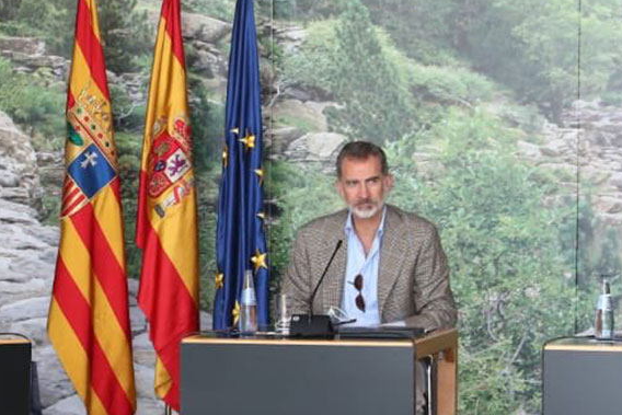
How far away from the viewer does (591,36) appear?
8.00m

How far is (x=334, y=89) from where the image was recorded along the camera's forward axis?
814 centimetres

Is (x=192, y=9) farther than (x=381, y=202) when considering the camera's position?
Yes

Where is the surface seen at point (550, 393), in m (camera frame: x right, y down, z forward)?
(0.81, 0.63, 5.81)

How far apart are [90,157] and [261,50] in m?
1.00

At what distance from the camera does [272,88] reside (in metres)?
8.16

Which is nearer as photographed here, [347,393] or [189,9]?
[347,393]

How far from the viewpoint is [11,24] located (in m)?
8.26

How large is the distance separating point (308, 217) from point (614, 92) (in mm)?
1544

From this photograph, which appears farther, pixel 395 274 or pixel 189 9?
pixel 189 9

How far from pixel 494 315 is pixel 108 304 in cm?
180

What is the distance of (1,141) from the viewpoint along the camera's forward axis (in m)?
8.27

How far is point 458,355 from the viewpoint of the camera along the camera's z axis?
745 cm

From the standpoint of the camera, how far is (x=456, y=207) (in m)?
8.08

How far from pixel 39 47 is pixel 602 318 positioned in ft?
11.4

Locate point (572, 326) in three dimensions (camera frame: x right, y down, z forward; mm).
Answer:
(1214, 556, 7997)

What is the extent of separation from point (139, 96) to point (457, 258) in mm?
1706

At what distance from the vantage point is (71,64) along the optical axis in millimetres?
8064

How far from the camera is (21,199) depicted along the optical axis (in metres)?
8.27

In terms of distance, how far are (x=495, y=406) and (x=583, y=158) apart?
48.5 inches

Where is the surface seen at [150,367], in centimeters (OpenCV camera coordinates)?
(-77, 77, 820)
